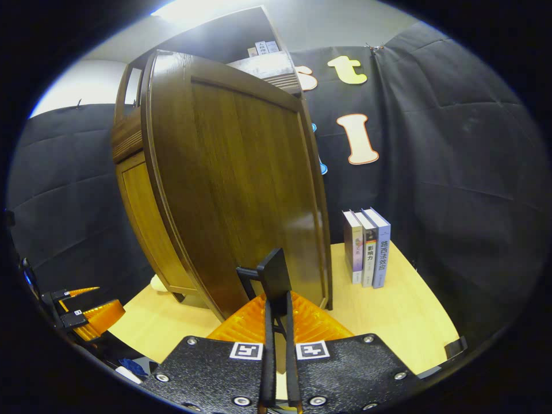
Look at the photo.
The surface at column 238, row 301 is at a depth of 14.2 centimeters.
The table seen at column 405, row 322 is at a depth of 27.9 centimeters.
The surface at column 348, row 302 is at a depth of 41.7 centimeters.
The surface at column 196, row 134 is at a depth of 12.1 centimeters.
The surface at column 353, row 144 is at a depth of 85.5 centimeters.
